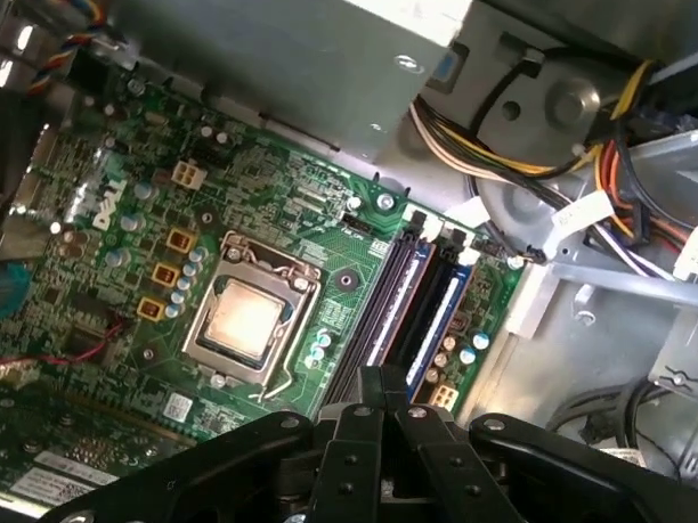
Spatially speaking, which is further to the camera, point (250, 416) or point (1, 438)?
point (250, 416)

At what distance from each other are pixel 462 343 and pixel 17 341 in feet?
0.73

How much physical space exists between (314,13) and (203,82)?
0.14 meters

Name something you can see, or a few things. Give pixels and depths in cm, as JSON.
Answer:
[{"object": "bluish strip", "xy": [441, 315], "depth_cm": 20.5}, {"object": "whitish strip", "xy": [397, 303], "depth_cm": 20.8}, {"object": "green motherboard", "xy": [118, 212], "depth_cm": 21.9}, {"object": "processor socket", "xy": [248, 315], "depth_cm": 22.0}]

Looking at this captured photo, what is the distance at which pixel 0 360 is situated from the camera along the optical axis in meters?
0.22

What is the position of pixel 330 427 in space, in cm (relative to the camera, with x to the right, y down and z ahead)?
(-0.5, 4.5, 12.1)

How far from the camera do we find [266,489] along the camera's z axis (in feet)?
0.34

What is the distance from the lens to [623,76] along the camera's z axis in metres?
0.23

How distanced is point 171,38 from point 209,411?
17.2 cm

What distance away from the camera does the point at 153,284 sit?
222mm

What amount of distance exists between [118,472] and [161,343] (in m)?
0.06

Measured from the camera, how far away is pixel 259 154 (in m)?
0.22

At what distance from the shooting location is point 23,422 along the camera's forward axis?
0.19 metres

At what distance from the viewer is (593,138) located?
0.660 feet

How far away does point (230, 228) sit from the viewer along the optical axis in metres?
0.22

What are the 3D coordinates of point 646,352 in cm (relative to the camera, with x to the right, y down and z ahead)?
(16.8, 5.2, 25.4)

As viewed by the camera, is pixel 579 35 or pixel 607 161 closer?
pixel 607 161

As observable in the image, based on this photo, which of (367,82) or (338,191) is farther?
(338,191)
